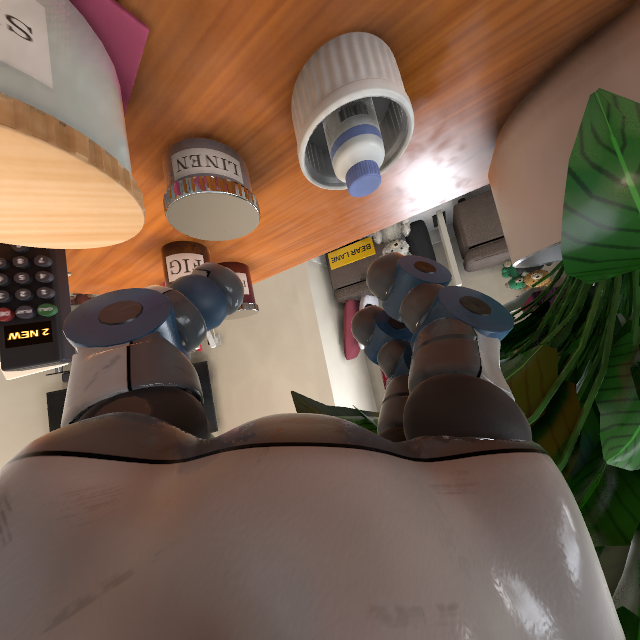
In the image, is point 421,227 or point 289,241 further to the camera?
point 421,227

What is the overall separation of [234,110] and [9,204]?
0.151 metres

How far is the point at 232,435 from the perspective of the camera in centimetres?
3.8

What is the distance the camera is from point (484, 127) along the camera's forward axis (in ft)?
0.812

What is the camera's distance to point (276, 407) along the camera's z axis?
158.3cm

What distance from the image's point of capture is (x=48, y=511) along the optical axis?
0.029m

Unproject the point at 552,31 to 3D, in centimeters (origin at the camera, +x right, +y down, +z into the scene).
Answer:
(17.1, -21.3, 17.1)

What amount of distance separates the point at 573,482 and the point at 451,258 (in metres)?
1.381

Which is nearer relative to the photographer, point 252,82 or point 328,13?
point 328,13

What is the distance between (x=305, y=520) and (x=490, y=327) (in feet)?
0.222

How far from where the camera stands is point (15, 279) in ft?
0.749

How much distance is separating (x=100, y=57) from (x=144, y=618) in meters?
0.217

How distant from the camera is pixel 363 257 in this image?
142.0cm

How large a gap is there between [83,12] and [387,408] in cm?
23.6

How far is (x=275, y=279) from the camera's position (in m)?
1.573

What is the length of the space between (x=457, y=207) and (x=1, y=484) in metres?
1.641

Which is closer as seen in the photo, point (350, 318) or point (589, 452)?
point (589, 452)

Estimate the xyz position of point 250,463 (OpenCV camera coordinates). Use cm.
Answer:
(-0.9, 1.9, 3.1)

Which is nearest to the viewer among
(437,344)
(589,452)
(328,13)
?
(437,344)

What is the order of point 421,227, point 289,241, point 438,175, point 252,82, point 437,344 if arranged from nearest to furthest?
point 437,344
point 252,82
point 438,175
point 289,241
point 421,227

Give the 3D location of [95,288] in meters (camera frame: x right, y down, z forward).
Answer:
(-0.426, -0.060, 0.439)

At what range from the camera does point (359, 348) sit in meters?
1.736

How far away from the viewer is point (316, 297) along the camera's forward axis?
1.475 meters
